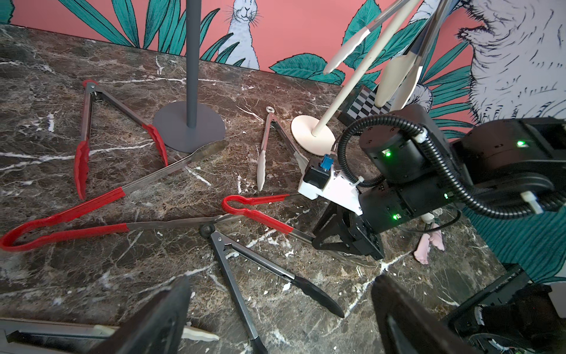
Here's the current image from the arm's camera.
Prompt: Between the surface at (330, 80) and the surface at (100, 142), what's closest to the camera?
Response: the surface at (100, 142)

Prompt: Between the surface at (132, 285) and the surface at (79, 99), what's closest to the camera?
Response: the surface at (132, 285)

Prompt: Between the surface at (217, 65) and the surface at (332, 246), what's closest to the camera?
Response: the surface at (332, 246)

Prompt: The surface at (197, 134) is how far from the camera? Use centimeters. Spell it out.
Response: forty-one centimetres

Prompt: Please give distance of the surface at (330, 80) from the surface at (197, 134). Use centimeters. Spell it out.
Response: sixty-two centimetres

